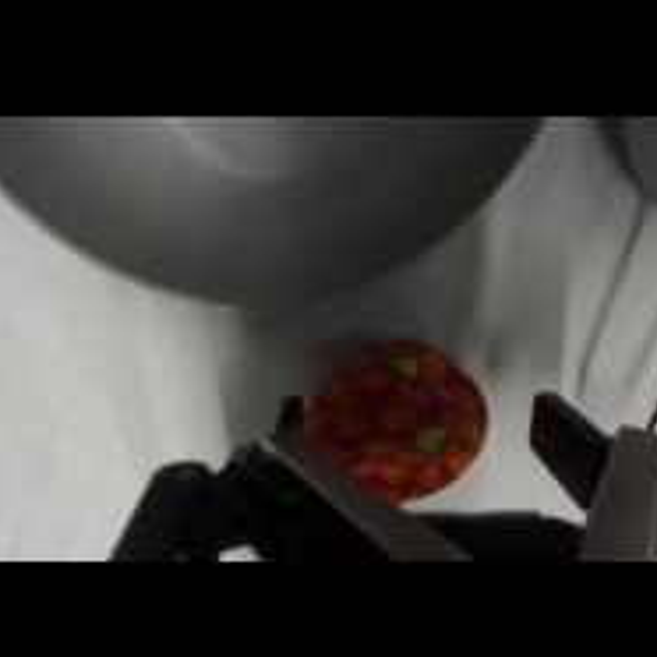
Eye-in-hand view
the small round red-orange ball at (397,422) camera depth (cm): 15.2
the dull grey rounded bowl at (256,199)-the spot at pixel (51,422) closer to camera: dull grey rounded bowl at (256,199)
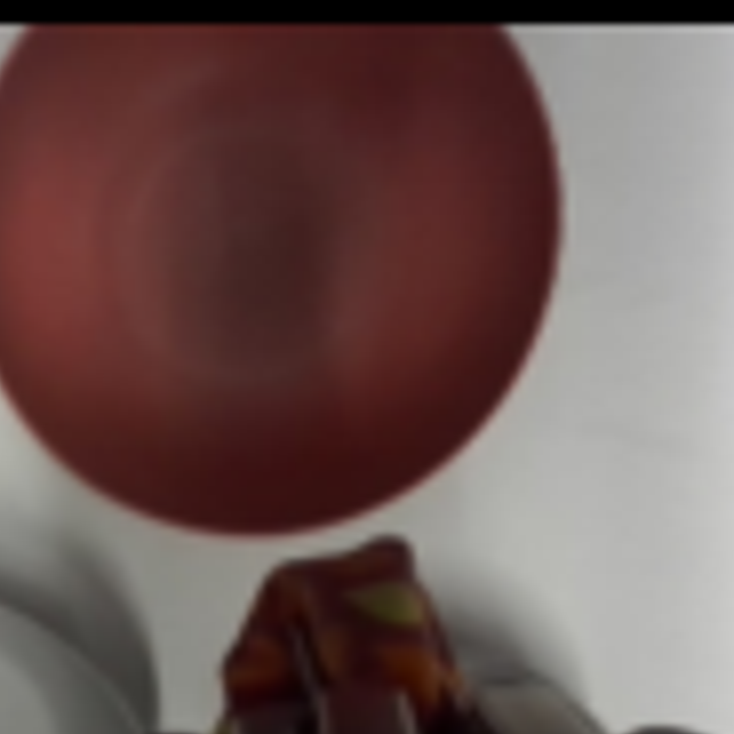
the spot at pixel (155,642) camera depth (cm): 35.2
